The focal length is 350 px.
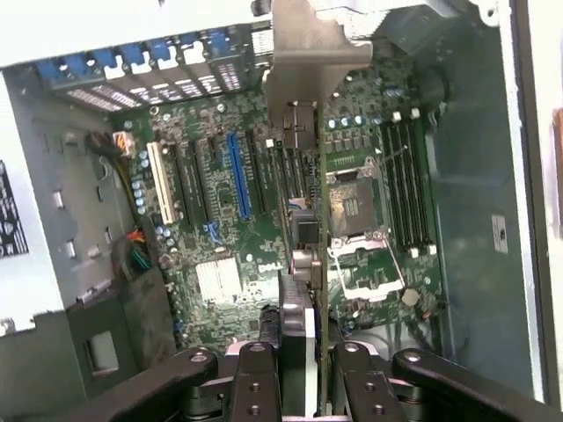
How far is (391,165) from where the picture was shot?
1.239ft

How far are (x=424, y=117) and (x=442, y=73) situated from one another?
5.7 centimetres

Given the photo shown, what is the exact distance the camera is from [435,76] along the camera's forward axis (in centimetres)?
32.9

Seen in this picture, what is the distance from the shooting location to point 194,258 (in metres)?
0.38

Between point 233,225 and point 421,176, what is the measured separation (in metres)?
0.21

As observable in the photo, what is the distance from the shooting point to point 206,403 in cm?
9.2

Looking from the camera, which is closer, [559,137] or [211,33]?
[211,33]

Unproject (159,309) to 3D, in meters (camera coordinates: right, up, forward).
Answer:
(-0.118, -0.093, 0.338)

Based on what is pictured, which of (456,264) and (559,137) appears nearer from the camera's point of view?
(456,264)

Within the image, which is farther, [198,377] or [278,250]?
[278,250]

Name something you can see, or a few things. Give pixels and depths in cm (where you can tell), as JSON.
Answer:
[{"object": "motherboard", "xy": [219, 219], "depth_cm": 38.0}, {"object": "gpu", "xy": [303, 237]}]

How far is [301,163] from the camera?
374 millimetres

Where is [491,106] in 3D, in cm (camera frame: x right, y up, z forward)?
(15.4, 7.9, 25.1)

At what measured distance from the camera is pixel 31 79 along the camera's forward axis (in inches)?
9.66

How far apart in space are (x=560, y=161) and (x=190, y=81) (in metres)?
0.42

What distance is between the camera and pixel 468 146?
11.70 inches

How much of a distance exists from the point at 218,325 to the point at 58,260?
0.651ft

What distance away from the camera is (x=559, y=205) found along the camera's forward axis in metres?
0.41
